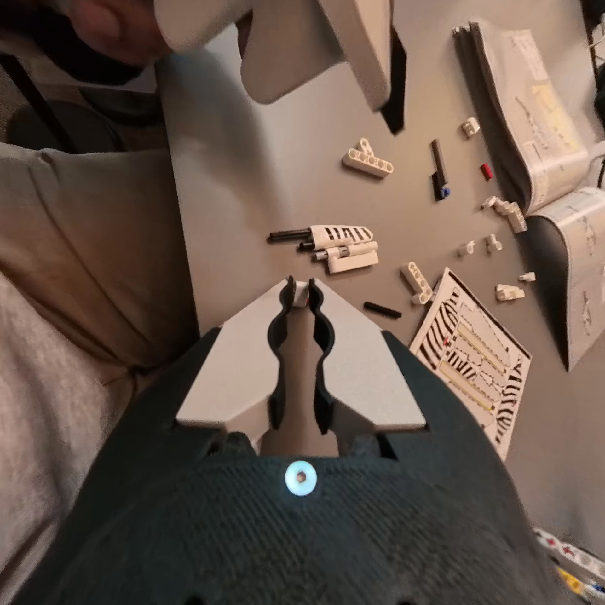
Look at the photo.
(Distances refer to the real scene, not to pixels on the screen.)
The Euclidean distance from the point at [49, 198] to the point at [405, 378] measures 23.4 cm.
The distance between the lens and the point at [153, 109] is 74.8 cm.
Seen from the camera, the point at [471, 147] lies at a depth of 24.2 cm.
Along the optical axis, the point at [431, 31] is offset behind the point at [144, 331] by 3.7 cm.
